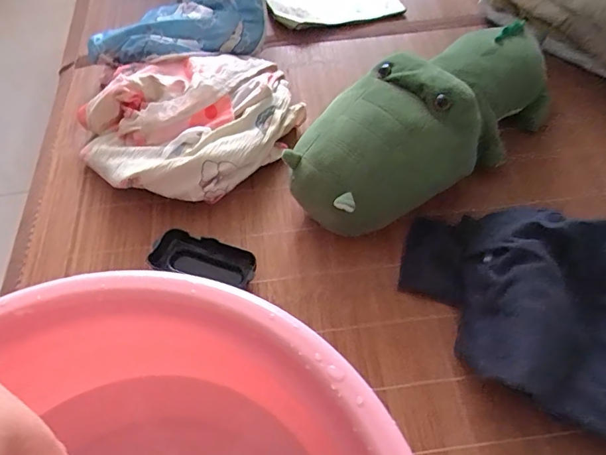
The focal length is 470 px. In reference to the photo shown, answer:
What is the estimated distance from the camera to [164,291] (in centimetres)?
31.7

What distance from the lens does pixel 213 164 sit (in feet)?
1.706

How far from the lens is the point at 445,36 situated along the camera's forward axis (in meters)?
0.745

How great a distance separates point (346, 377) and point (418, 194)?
0.256 m

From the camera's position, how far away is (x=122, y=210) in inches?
21.63

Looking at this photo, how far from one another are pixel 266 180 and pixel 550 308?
12.76 inches

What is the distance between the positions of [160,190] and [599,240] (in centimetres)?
43.9

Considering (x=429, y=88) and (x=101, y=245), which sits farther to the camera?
(x=101, y=245)

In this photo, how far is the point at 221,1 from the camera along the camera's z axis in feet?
2.205

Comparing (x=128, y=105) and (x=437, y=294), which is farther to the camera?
(x=128, y=105)

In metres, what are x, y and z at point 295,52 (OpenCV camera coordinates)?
(-0.012, -0.265, 0.713)

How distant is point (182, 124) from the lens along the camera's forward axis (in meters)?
0.548

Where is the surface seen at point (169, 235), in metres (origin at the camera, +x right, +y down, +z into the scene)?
(-0.140, 0.009, 0.491)

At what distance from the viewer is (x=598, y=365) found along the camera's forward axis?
0.381 metres

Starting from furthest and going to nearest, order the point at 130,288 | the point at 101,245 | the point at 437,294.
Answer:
1. the point at 101,245
2. the point at 437,294
3. the point at 130,288

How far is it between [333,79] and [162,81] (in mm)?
240

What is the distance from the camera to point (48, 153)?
0.618 meters

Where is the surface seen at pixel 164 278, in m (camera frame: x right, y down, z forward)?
(-0.095, 0.035, 0.323)

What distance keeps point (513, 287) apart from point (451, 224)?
101 millimetres

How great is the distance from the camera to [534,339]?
1.286 feet

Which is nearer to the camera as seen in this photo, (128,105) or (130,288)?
(130,288)

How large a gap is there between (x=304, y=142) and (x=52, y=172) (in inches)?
13.53

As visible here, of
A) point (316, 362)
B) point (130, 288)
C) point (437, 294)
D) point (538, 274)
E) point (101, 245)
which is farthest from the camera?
point (101, 245)
